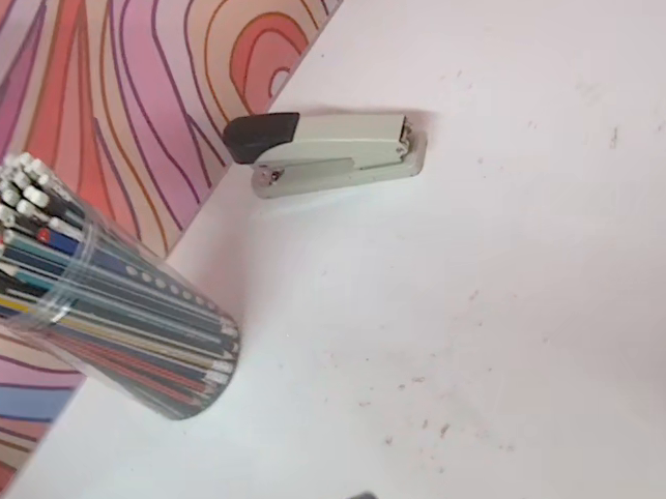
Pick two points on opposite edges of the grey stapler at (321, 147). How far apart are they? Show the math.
Actual size ≈ 14.5 cm
Edge pixels: (234, 160), (420, 134)
Size in the image = √((420 - 234)² + (160 - 134)²) = 188 px
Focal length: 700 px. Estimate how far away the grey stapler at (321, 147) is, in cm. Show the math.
Distance = focal length × actual size / size in the image = 700 × 14.5 / 188 = 54.0 cm
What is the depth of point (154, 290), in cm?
44.4
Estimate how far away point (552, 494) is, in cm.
34.6
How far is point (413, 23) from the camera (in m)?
0.577
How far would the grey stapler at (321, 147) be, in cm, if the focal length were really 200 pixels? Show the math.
Distance = focal length × actual size / size in the image = 200 × 14.5 / 188 = 15.4 cm
